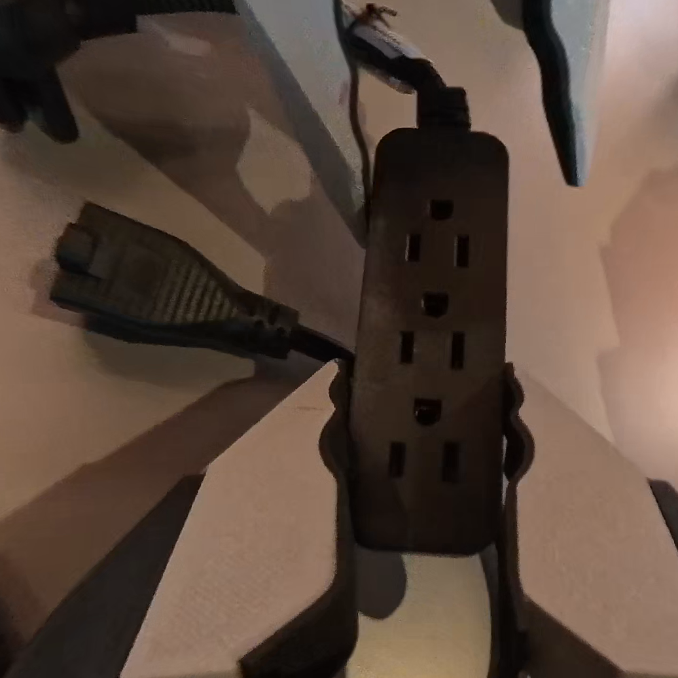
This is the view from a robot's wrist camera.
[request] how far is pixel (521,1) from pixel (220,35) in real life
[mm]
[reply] 137 millimetres
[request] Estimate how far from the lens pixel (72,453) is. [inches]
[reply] 6.2 inches
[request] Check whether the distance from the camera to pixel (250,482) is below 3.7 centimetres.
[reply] No
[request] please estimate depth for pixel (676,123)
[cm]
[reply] 33.2 centimetres
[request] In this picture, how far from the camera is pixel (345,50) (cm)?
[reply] 14.1 centimetres
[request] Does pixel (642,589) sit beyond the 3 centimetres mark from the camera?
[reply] Yes
